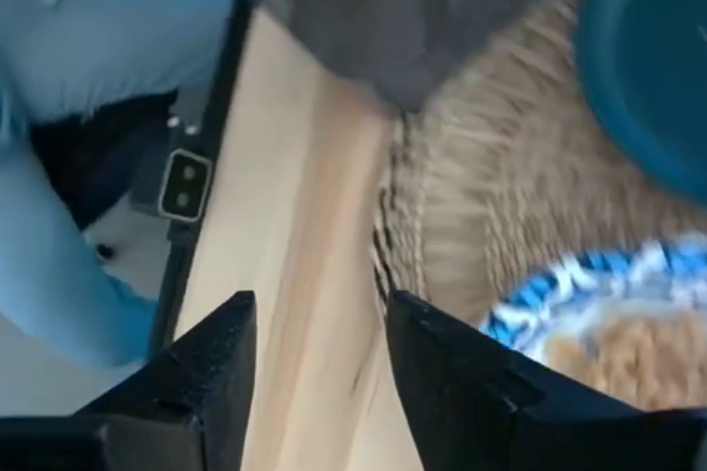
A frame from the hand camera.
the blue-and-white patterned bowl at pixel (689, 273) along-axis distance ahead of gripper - 9 cm.
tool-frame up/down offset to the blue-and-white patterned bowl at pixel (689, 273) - Down by 3 cm.
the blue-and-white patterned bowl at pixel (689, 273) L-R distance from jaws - Right by 16 cm.
